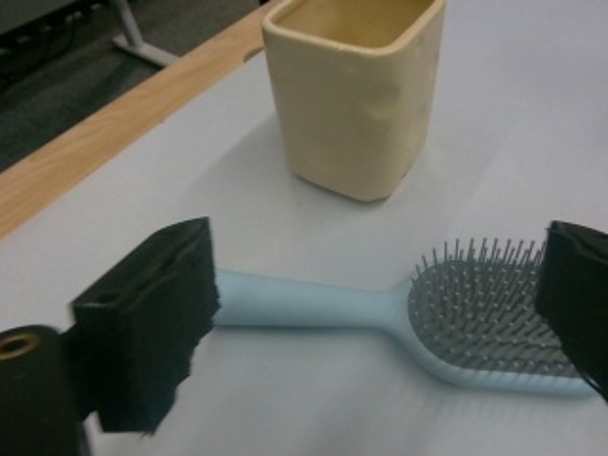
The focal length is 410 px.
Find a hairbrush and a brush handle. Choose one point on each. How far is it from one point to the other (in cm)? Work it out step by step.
Hairbrush: pixel (456, 312), depth ≈ 20.0 cm
Brush handle: pixel (263, 301), depth ≈ 21.5 cm
Offset across the image ≈ 9.7 cm
Depth offset = 21.5 - 20.0 = 1.5 cm
Straight-line distance = √(offset across the image² + depth offset²) = √(9.7² + 1.5²) = 9.8 cm
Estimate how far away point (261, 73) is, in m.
0.39
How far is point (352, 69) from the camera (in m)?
0.20
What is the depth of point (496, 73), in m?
0.37
